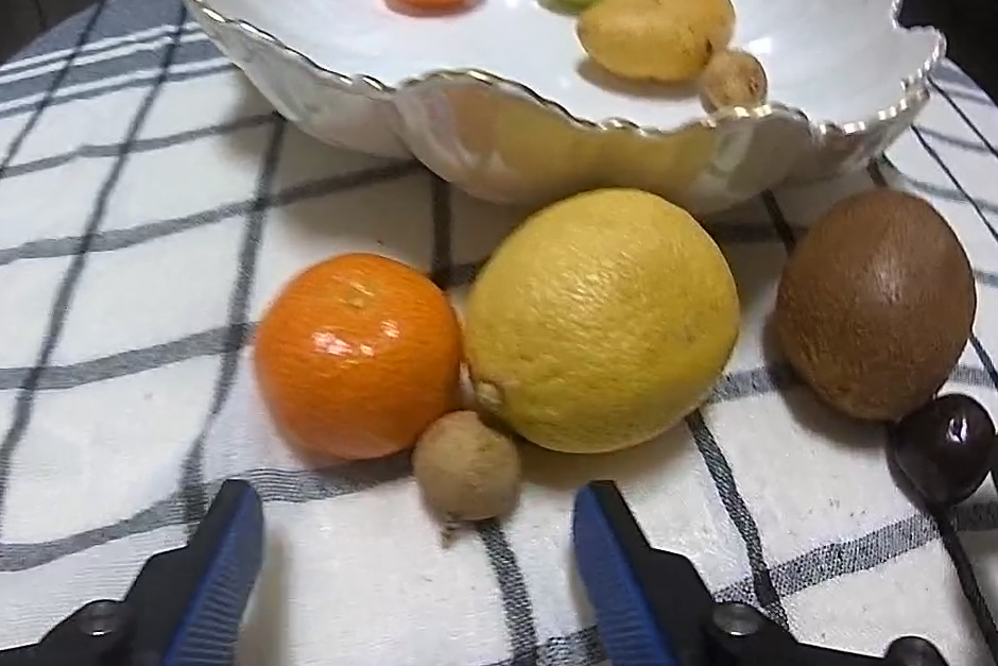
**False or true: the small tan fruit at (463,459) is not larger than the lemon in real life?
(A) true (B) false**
(A) true

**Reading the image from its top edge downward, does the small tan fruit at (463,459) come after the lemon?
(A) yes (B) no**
(A) yes

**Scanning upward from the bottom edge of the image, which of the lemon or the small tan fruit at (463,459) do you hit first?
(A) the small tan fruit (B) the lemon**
(A) the small tan fruit

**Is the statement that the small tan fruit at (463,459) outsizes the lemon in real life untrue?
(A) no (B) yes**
(B) yes

